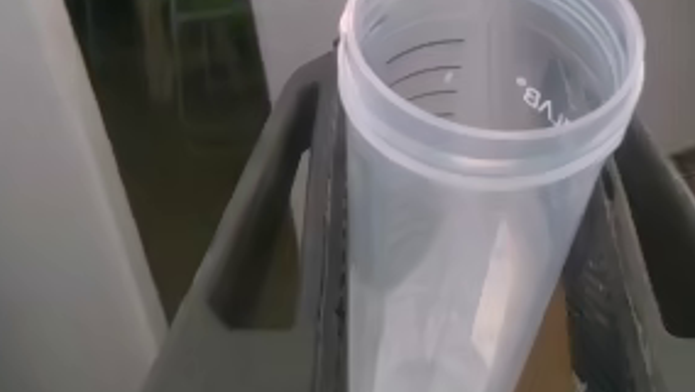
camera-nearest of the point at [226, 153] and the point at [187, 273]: point at [187, 273]
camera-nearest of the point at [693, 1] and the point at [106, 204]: point at [106, 204]
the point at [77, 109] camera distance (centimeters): 87.4
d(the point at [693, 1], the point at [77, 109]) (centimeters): 151.4
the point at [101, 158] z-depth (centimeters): 91.4
